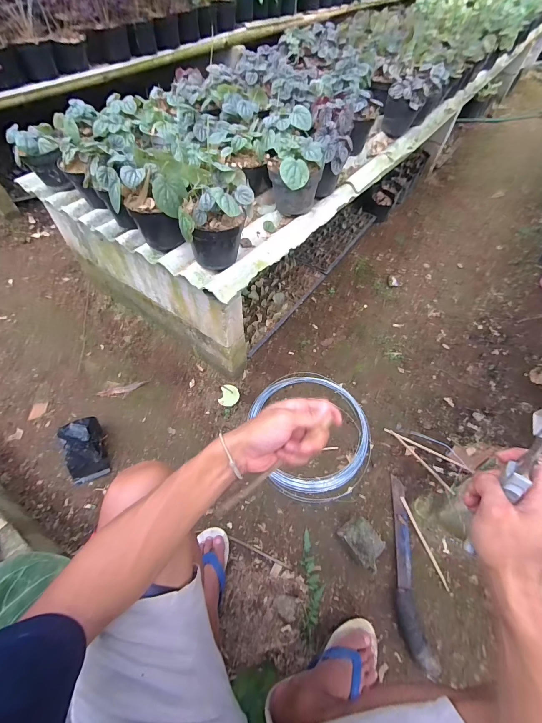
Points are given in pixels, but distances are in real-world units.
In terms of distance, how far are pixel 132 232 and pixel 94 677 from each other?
796 millimetres

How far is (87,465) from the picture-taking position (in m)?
0.804

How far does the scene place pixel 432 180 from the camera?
5.986ft

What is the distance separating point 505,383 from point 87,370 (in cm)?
143.0

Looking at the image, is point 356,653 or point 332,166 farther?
point 332,166

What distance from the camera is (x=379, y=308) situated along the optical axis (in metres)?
1.205

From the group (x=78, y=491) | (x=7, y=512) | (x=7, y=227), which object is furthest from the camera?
(x=7, y=227)

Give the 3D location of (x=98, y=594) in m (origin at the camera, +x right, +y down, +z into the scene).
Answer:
(-0.172, 0.233, 0.297)

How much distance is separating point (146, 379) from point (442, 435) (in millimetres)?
965

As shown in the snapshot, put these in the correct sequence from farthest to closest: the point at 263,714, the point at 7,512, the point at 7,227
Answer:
the point at 7,227, the point at 7,512, the point at 263,714

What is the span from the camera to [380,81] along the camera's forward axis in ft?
3.588

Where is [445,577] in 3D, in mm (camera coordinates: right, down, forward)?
(412, 512, 705)

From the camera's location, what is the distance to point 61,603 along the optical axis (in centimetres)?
29.3

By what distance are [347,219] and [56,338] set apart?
137.0 cm

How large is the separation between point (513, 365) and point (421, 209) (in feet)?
3.285

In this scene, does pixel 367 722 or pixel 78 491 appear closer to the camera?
pixel 367 722

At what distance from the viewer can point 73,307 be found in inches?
46.14

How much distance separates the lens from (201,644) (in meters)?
0.420

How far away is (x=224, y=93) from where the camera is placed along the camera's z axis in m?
0.818

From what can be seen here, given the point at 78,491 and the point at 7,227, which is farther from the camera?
the point at 7,227

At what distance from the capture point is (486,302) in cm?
125.5

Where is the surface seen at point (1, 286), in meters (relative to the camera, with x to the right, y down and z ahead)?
(-1.104, -0.307, 1.220)

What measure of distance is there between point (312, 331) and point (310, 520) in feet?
2.097
